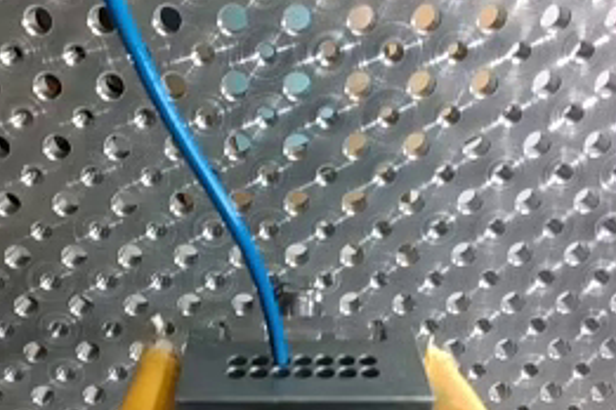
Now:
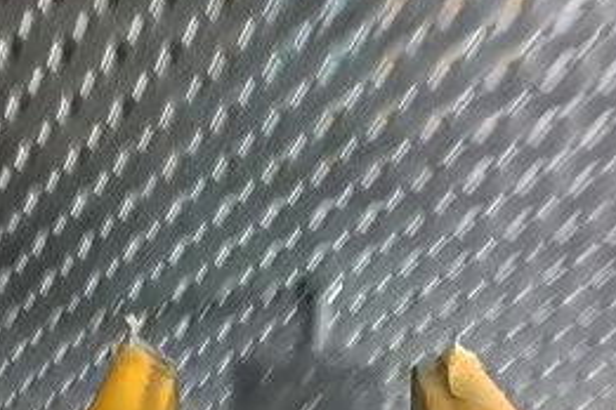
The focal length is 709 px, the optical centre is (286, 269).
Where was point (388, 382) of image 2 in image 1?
out of view
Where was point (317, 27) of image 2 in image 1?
out of view
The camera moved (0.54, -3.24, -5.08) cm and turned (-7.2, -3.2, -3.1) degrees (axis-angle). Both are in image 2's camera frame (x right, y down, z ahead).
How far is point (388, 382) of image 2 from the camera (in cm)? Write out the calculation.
Same point in image 1: out of view, so can't triangulate
Depth: about 34.0 cm
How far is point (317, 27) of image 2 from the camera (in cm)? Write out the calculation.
Same point in image 1: out of view, so can't triangulate
Depth: about 25.2 cm
